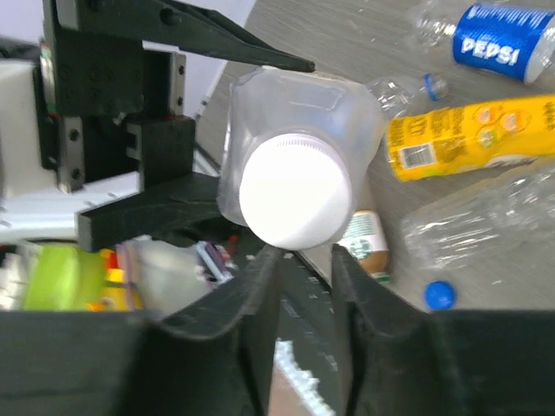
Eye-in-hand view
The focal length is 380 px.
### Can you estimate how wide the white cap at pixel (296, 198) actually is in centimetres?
around 3.9 centimeters

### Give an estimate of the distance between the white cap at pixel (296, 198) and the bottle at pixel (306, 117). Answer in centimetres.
around 4.0 centimeters

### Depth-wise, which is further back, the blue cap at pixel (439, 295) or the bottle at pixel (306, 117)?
the blue cap

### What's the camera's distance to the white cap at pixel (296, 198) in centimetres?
around 12.9 centimeters

